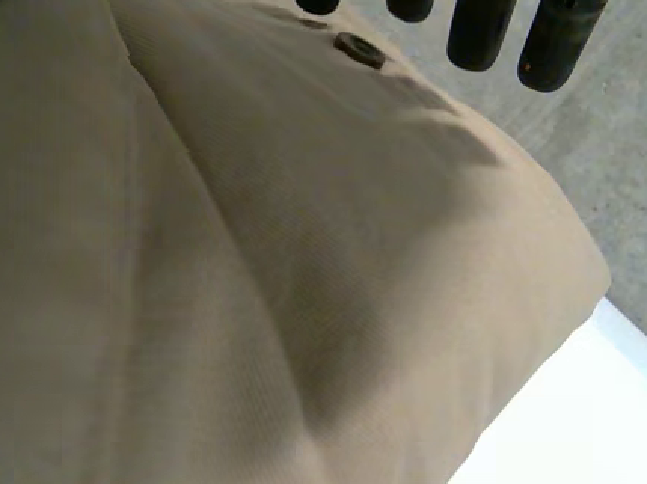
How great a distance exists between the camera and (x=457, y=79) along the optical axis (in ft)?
2.199

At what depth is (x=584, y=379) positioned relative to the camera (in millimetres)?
327

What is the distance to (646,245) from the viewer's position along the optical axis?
22.84 inches

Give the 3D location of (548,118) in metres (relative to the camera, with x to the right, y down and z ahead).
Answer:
(0.233, -0.129, 0.622)

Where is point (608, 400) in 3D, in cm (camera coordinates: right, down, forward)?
(15.3, 8.5, 32.7)

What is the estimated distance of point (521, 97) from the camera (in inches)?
25.01

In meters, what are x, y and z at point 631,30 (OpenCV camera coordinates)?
(0.299, -0.205, 0.579)

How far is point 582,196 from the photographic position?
23.91 inches

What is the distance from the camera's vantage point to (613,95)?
1.934ft

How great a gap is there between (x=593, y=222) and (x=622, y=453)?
0.366 metres

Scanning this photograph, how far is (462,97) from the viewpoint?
667 mm

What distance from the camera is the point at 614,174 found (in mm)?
591

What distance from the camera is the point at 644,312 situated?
1.913ft

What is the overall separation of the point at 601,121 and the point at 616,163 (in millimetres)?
45
